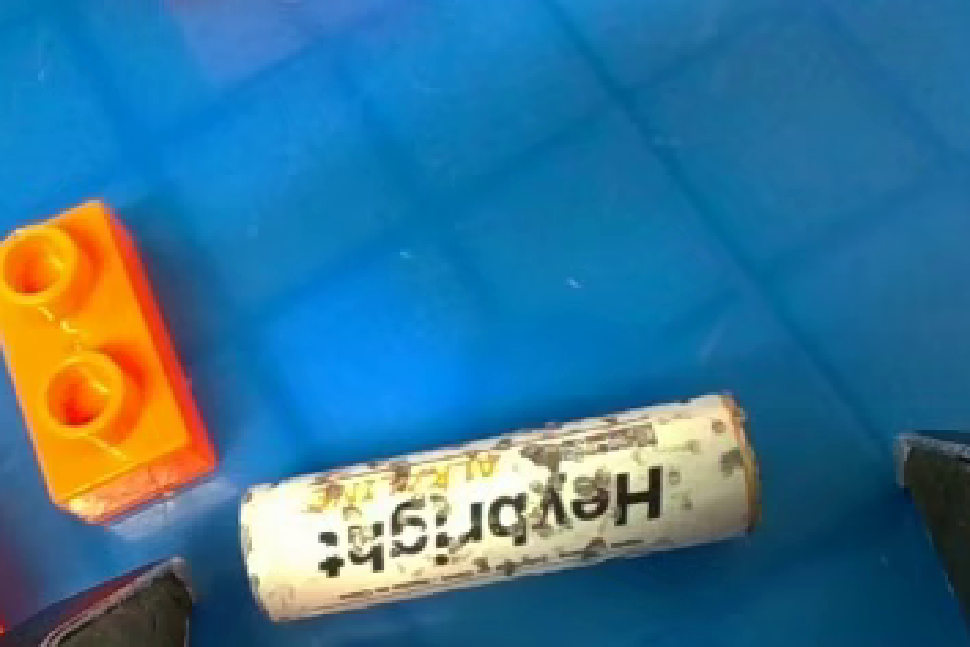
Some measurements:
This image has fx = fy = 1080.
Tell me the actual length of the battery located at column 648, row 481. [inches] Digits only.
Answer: 1.9
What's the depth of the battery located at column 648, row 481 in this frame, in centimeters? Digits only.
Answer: 9.7
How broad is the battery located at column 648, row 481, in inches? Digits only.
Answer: 0.5
